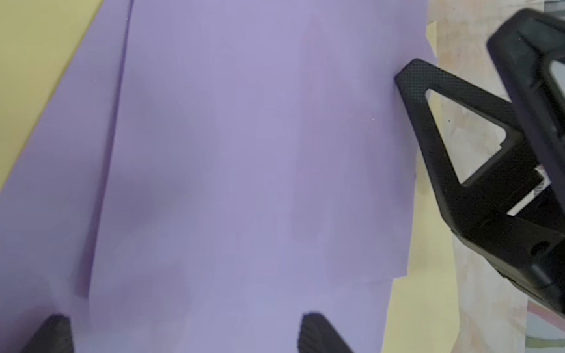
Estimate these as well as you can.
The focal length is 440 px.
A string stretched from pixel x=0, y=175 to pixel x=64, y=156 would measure 0.014 m.
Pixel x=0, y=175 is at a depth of 0.079 m.
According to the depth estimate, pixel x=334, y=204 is 0.189 m from the camera.
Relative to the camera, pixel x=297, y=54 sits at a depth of 0.156 m.
